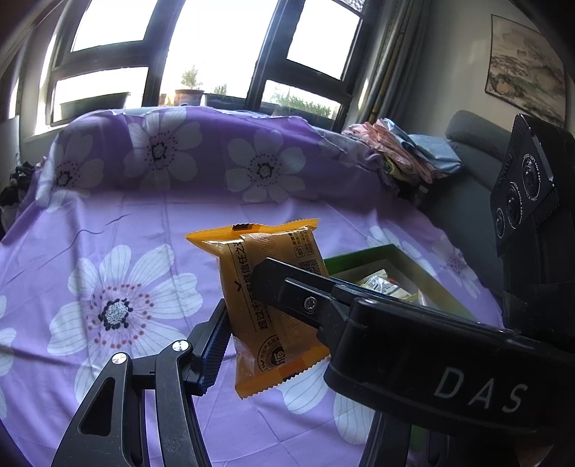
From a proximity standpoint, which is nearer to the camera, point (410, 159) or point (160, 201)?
point (160, 201)

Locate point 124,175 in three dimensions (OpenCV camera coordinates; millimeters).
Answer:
(-412, -180, 435)

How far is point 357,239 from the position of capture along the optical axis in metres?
0.48

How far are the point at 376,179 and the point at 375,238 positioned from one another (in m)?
0.30

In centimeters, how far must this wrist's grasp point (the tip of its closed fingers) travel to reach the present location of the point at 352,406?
16.4

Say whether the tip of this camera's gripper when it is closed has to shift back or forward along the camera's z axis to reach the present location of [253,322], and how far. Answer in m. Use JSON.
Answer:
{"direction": "back", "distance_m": 0.036}

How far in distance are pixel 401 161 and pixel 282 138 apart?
1.429 ft

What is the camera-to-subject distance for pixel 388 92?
1.03 m

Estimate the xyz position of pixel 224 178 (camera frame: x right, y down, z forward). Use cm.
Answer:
(-16.1, -17.8, 55.4)

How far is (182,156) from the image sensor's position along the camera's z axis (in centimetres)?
49.4

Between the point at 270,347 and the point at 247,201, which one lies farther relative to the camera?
the point at 247,201

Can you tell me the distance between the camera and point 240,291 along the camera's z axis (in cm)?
9.6

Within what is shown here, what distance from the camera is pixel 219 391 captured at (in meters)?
0.18

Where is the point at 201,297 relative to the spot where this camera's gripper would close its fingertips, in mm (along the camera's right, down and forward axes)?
(-109, 33, 139)

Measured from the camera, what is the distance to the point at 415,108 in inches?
42.58

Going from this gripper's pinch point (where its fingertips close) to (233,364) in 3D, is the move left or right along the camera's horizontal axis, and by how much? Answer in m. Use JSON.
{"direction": "left", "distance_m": 0.055}

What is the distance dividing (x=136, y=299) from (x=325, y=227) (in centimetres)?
40.0

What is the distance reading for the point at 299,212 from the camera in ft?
1.70

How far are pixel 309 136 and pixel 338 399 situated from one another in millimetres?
649

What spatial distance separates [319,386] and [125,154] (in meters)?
0.61

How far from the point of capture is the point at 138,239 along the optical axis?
0.32m

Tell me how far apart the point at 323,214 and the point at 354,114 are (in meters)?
1.17

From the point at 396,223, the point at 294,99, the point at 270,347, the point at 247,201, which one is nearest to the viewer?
the point at 270,347

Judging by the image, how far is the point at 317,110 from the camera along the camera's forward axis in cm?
133.3

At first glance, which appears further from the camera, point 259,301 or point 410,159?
point 410,159

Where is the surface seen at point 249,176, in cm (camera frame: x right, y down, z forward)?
(-9.8, -18.8, 58.0)

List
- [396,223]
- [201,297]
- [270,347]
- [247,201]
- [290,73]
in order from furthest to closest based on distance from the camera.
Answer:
[290,73] → [396,223] → [247,201] → [201,297] → [270,347]
